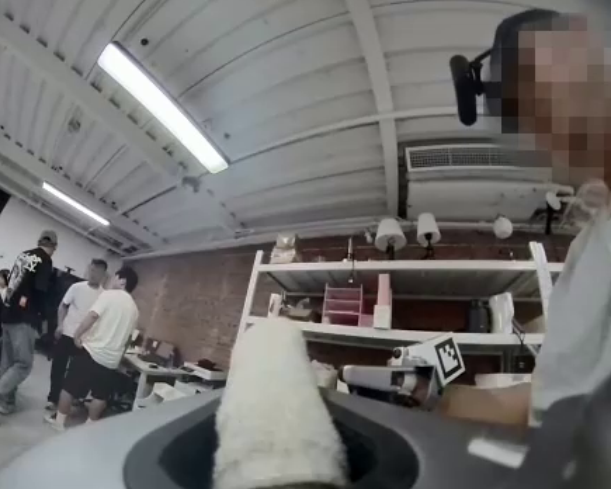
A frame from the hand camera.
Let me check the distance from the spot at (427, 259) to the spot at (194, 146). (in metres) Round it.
1.8 metres.

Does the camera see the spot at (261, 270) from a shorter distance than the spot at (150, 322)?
Yes.

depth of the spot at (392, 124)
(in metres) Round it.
1.4 metres.

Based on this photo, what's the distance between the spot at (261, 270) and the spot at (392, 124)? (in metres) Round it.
1.4 metres.

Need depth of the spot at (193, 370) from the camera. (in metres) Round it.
1.6 metres.

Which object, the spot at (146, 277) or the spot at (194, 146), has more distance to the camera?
The spot at (146, 277).

